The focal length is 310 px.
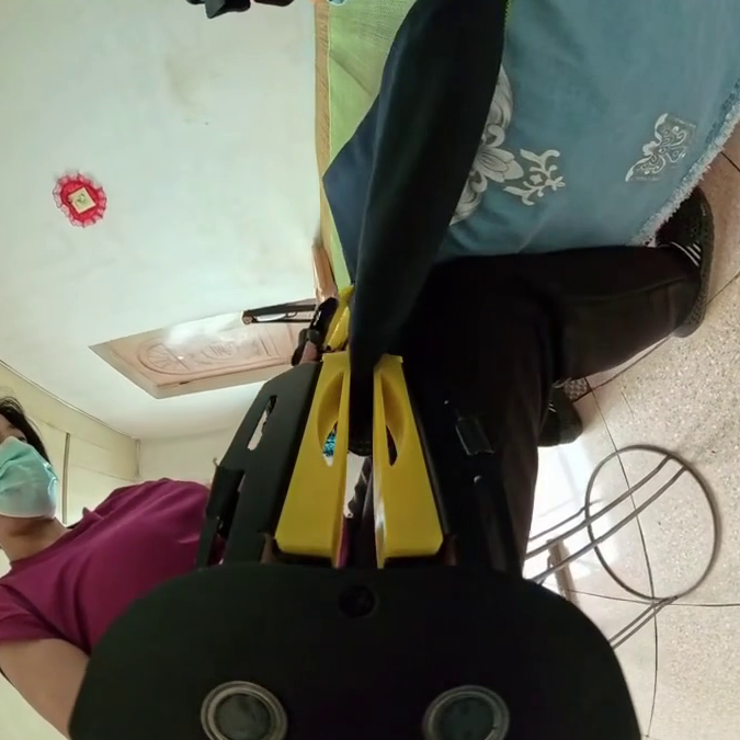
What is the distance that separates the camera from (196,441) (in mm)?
3945

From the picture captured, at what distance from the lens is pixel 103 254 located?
125.2cm

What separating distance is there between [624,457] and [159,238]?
7.406 ft

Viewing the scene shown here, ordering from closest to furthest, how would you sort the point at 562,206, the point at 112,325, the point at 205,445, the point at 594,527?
1. the point at 562,206
2. the point at 594,527
3. the point at 112,325
4. the point at 205,445

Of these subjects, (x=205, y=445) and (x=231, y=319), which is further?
(x=205, y=445)

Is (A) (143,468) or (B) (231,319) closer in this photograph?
(B) (231,319)

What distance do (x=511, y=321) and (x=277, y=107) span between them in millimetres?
1291

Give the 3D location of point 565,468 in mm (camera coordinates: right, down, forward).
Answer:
(788, 396, 1063)

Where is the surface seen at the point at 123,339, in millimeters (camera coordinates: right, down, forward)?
(-2021, -247, 2028)

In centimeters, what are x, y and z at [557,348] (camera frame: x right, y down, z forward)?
(20.7, -2.4, 30.4)

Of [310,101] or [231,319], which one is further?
[231,319]

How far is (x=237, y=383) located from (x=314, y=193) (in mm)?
2305

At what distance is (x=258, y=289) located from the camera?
193.9 cm

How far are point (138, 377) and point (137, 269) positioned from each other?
1.59 meters

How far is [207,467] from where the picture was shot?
151.23 inches

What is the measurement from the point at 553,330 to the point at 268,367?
3153 millimetres

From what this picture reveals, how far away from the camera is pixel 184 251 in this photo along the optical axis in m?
1.47

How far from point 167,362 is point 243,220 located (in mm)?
1832

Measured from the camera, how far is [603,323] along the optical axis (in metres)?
0.29

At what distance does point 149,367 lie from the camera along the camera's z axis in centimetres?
252.3

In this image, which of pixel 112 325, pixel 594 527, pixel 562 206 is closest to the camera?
pixel 562 206

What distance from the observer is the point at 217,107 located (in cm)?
85.8

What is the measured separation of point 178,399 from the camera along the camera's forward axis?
3.03m
